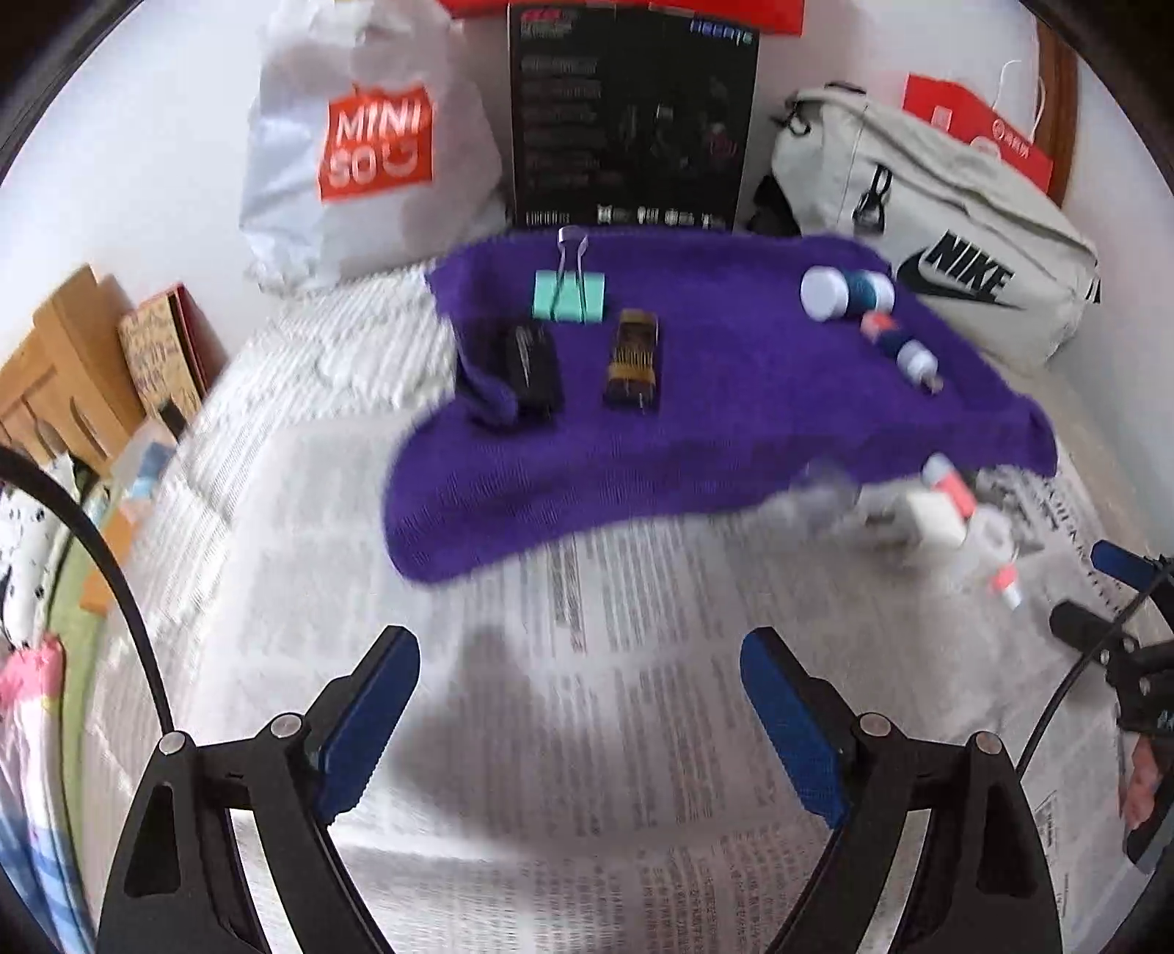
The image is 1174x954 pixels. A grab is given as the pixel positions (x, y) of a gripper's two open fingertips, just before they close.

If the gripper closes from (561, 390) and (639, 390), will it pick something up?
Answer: No

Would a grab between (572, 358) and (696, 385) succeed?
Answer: Yes

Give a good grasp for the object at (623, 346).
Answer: [[590, 357], [677, 365]]

